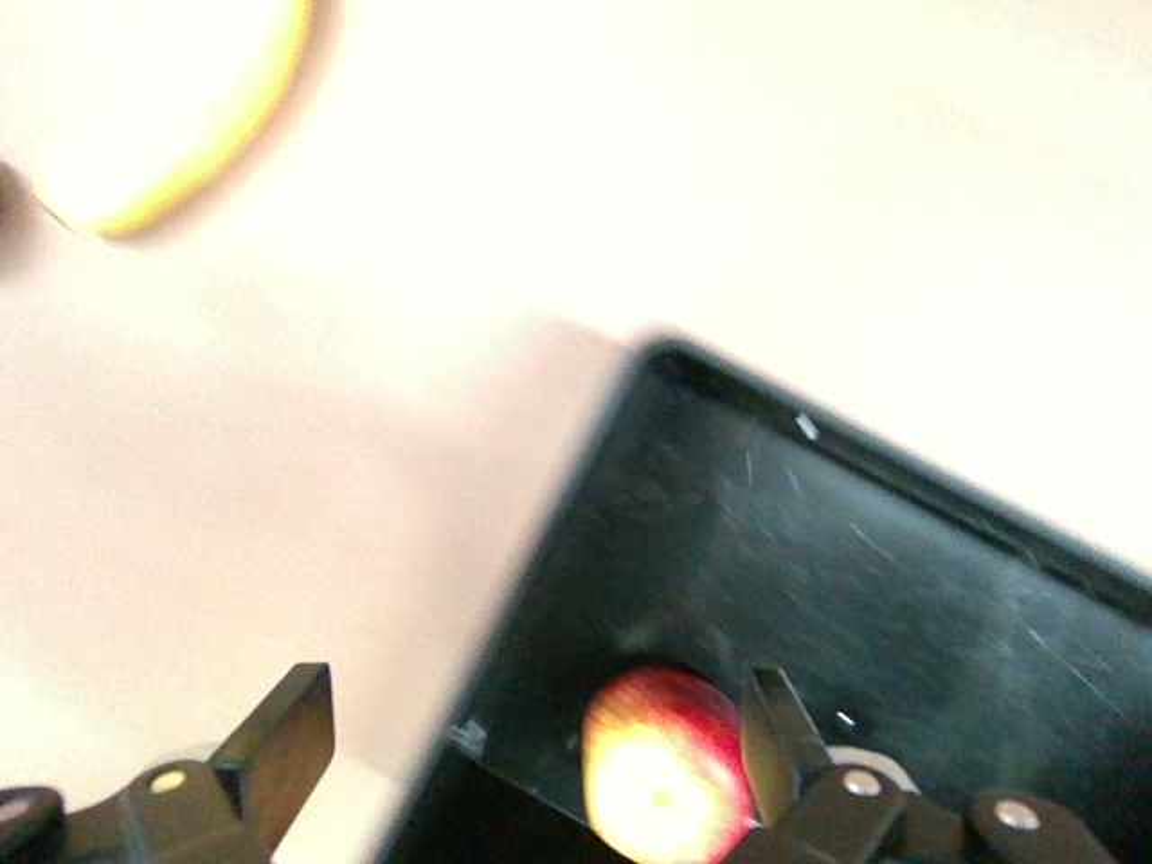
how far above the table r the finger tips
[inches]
The drop is 6.5 in.

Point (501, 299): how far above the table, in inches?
It's 0.0 in up.

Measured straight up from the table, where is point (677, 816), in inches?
Its height is 2.8 in.

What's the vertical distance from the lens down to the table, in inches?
It's 12.5 in up.

